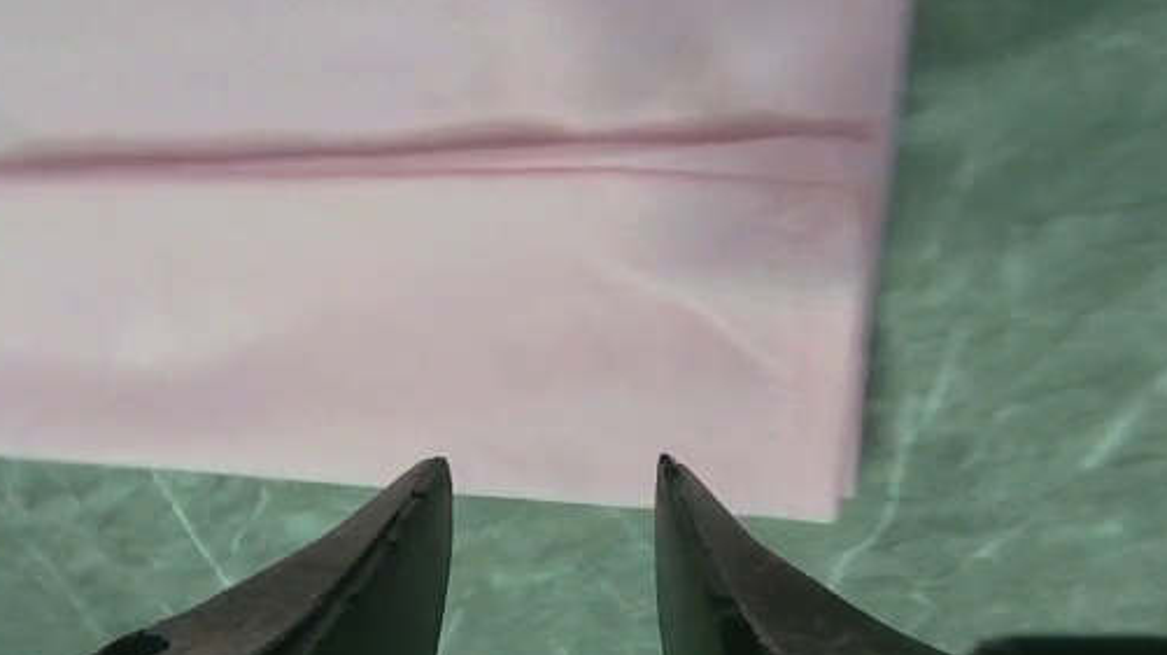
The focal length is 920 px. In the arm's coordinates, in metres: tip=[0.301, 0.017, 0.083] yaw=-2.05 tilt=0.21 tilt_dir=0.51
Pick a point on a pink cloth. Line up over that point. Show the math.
Pink cloth: at (343, 148)
Going straight down, the gripper lands at: (618, 229)
Offset right in the image: about -0.061 m
Offset up in the image: about 0.015 m
Image right, in the arm's axes = (cos(yaw), sin(yaw)) = (cos(-2.05), sin(-2.05)) = (-0.461, -0.887)
Image up, in the arm's axes = (-sin(yaw), cos(yaw)) = (0.887, -0.461)
Move = offset right * image right + offset up * image up = -0.061 * (-0.461, -0.887) + 0.015 * (0.887, -0.461) = (0.041, 0.047) m
Target = tip + move = (0.301, 0.017) + (0.041, 0.047) = (0.342, 0.064) m
Length of the move = sqrt(0.041^2 + 0.047^2) = 0.062 m
Lined up to begin with (within 0.02 m)? 0.062 >= 0.02, so no
